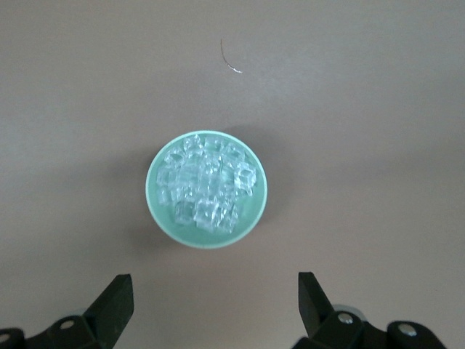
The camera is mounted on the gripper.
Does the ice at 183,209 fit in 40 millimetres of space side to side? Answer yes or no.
yes

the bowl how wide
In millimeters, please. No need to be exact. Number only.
134

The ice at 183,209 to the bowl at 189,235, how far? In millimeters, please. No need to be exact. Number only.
33

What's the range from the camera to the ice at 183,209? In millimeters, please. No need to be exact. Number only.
331

